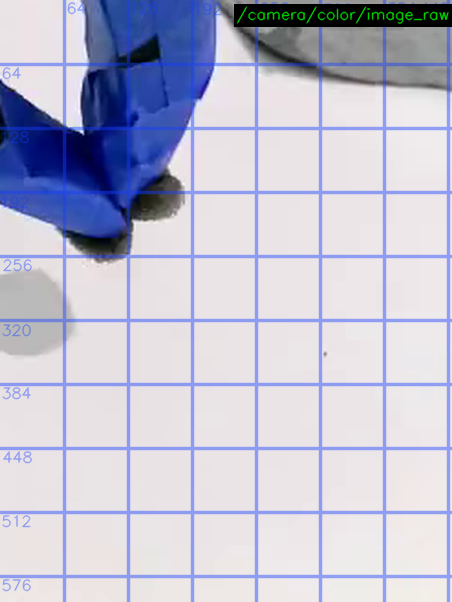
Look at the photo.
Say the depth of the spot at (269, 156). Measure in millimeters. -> I'd estimate 213 millimetres.
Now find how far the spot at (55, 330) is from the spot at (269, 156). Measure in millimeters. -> Straight line: 89 millimetres.
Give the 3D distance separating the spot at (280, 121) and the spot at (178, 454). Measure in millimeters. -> approx 122 millimetres
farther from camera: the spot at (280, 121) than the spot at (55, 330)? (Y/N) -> Y
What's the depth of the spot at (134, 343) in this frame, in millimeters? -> The spot at (134, 343) sits about 151 millimetres away.
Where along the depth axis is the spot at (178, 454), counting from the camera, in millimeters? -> Approximately 136 millimetres.
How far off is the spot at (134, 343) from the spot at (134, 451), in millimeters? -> It comes to 24 millimetres.
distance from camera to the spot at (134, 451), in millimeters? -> About 134 millimetres.
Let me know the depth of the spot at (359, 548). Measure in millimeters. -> Maybe 133 millimetres.
